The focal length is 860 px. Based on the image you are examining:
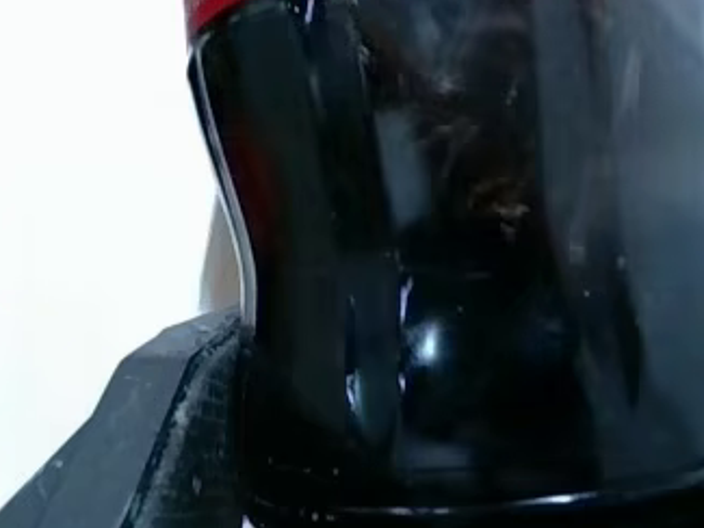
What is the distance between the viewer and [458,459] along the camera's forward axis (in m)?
0.07

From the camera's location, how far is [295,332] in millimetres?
80

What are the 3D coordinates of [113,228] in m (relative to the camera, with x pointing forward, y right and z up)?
(0.357, -0.097, 0.015)

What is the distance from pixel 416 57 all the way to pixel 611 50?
17mm

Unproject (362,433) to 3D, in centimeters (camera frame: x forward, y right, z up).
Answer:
(7.6, 0.1, -1.5)

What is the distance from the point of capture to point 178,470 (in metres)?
0.07

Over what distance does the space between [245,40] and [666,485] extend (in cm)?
5.4

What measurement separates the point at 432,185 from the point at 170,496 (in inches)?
1.32

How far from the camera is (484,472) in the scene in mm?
72

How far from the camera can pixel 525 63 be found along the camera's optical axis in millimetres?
71

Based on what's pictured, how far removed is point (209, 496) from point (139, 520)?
0.02 meters

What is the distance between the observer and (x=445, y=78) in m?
0.07

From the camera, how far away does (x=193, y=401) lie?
78mm

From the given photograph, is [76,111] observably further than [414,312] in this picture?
Yes

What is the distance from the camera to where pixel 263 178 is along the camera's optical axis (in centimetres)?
8.2

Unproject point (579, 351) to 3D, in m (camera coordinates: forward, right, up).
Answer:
(0.073, 0.020, -0.008)

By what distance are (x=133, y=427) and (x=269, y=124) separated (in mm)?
29

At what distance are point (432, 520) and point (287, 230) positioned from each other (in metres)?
0.03

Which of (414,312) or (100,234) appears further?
(100,234)

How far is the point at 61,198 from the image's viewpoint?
14.39 inches

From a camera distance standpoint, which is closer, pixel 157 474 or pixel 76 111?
pixel 157 474
